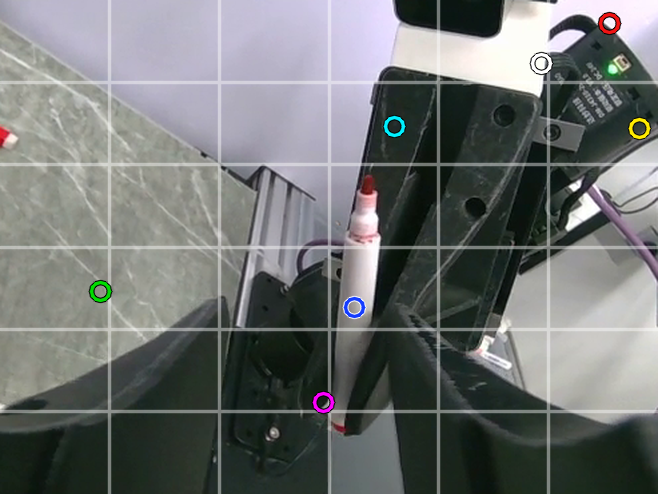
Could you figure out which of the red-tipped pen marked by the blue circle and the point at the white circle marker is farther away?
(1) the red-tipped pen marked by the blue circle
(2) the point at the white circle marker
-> 2
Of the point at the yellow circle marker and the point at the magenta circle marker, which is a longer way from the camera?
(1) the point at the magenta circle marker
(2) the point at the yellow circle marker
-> 2
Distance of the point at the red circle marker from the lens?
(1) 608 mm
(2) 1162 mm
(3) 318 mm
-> 1
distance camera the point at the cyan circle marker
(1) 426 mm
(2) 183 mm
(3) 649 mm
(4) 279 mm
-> 2
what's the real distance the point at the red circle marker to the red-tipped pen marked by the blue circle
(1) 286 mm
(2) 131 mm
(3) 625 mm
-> 3
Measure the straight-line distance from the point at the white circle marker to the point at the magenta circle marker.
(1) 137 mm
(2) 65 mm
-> 1
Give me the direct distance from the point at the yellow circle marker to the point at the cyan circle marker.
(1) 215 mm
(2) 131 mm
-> 2
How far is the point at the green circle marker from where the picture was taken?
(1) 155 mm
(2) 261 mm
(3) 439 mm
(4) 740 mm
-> 3
